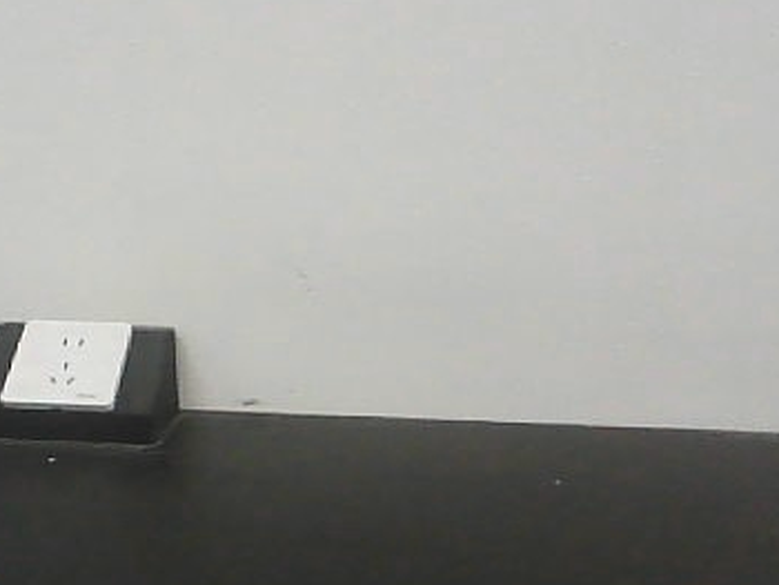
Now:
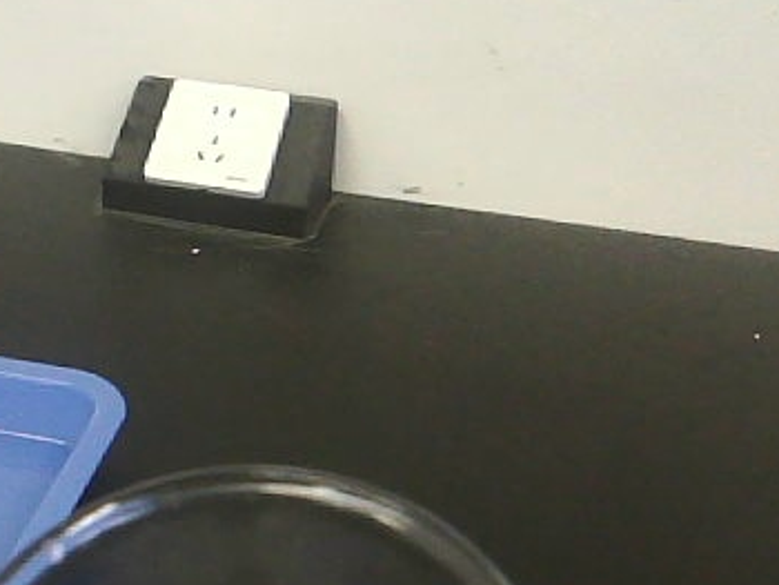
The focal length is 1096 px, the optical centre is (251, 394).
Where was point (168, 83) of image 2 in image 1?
[20, 325]
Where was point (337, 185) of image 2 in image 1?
[182, 404]
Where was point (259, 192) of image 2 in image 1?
[108, 405]
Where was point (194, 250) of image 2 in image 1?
[50, 459]
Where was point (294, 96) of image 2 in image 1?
[136, 326]
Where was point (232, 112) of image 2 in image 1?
[80, 342]
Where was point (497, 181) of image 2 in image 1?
[323, 386]
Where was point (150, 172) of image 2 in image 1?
[6, 397]
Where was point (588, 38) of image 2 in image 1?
[380, 258]
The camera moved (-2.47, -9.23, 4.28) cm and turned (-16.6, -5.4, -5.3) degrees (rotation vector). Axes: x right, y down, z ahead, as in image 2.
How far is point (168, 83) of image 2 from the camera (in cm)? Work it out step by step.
Match in image 1: (20, 325)
Lens distortion: small
With the camera's turn undone = (20, 325) rotated by (16.6, 5.4, 5.3) degrees = (138, -23)
Parallax in y = -23 - 83 = -106 px
Pixels from centre = -23 - 394 = -417 px
Depth = (focal length · move down - pixels from centre · move ahead) / parallax = (1096 · (-9.23) - (-417) · 4.28) / (-106) = (-10116.08 - (-1784.76)) / (-106) = -8331.32 / (-106) = 78.6 cm
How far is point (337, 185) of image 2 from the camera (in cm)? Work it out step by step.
Match in image 1: (182, 404)
Lens distortion: small
With the camera's turn undone = (182, 404) rotated by (16.6, 5.4, 5.3) degrees = (300, 77)
Parallax in y = 77 - 185 = -108 px
Pixels from centre = 77 - 394 = -317 px
Depth = (focal length · move down - pixels from centre · move ahead) / parallax = (1096 · (-9.23) - (-317) · 4.28) / (-108) = (-10116.08 - (-1356.76)) / (-108) = -8759.32 / (-108) = 81.1 cm
